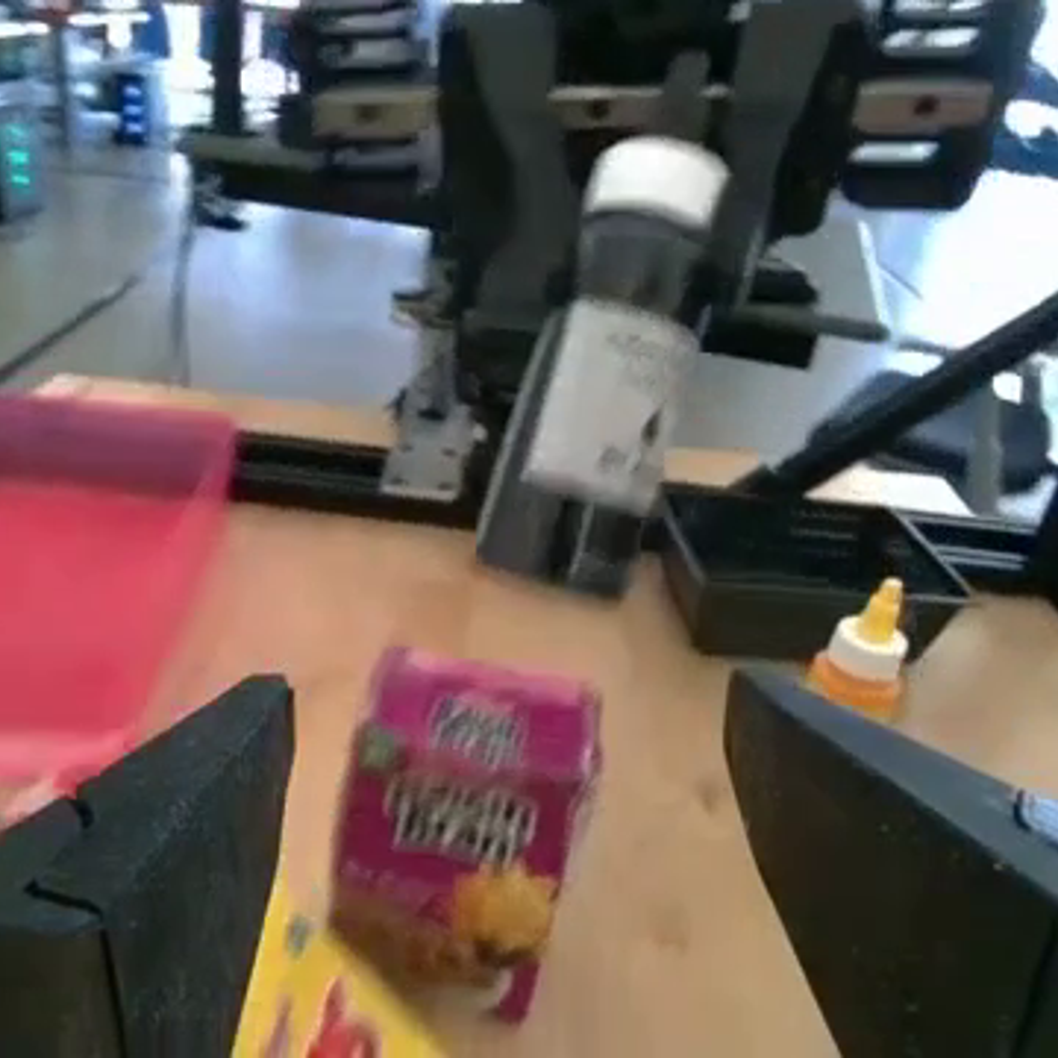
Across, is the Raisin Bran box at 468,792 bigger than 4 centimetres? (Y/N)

Y

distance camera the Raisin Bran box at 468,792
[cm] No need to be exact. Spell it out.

twenty-nine centimetres

